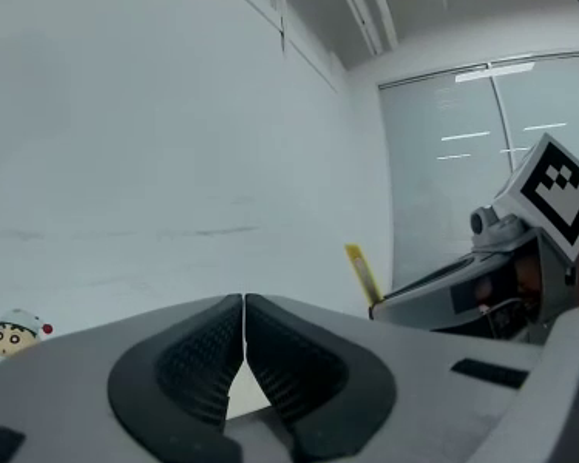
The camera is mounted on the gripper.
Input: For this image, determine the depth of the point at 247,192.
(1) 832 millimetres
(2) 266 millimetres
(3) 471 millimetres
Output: (1)
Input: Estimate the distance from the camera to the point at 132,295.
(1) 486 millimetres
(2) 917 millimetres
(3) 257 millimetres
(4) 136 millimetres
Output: (1)
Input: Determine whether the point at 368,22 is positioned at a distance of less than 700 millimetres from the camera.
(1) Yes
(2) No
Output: (2)
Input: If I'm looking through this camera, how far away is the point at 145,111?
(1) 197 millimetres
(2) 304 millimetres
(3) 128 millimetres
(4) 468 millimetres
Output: (4)
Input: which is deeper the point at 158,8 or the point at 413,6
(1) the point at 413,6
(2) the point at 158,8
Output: (1)
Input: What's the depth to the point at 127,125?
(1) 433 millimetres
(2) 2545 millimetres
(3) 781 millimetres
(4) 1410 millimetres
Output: (1)
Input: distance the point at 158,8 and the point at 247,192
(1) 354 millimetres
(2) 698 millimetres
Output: (2)
